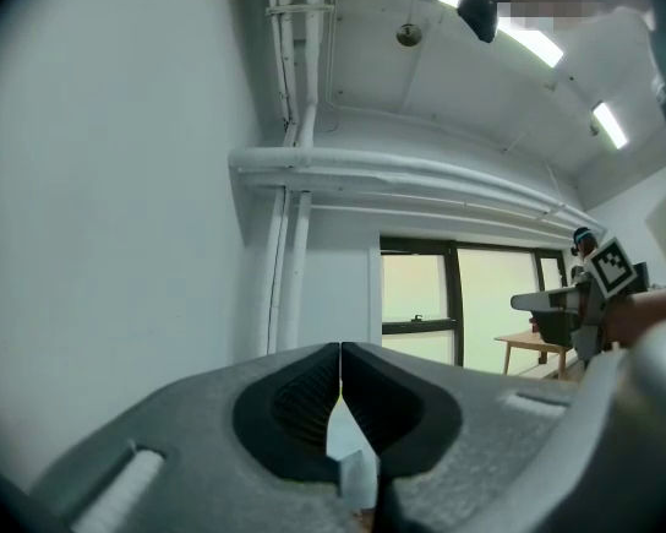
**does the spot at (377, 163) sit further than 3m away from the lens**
no

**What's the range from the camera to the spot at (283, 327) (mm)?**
That's 1191mm.

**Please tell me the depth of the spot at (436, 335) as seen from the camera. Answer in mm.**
Around 1731mm.

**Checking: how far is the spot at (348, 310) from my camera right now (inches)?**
Roughly 56.8in from the viewpoint.

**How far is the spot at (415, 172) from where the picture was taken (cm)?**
111.2cm, roughly.

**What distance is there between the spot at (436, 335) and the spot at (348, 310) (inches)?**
Approximately 42.1in.

